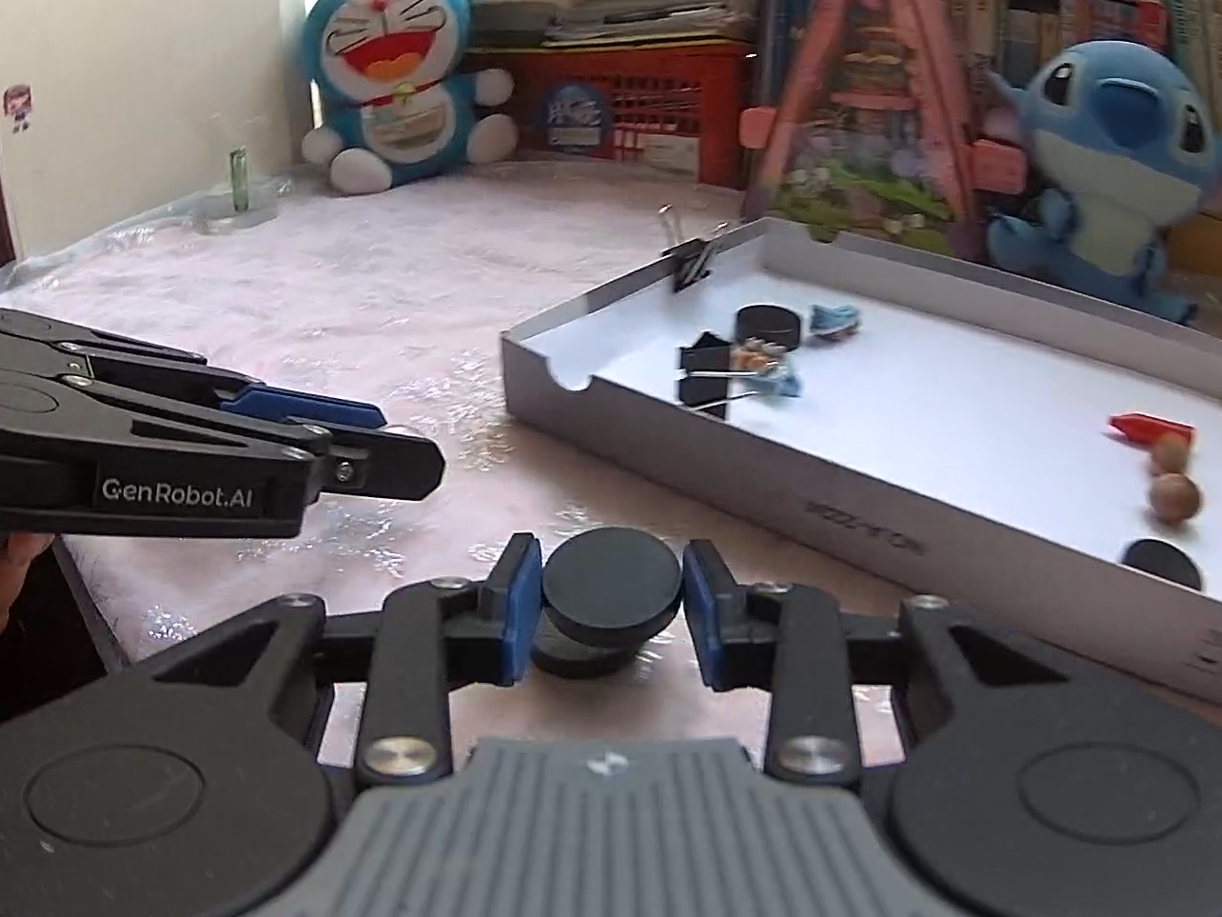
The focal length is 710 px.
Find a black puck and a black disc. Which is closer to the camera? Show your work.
Black puck: at (769, 323), depth ≈ 32.9 cm
Black disc: at (616, 581), depth ≈ 13.7 cm
Comparison: 13.7 < 32.9
Closer to the camera: black disc
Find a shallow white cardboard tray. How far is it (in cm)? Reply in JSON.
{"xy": [949, 451], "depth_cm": 25.2}
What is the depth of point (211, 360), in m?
0.325
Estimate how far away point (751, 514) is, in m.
0.217
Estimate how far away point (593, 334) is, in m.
0.306
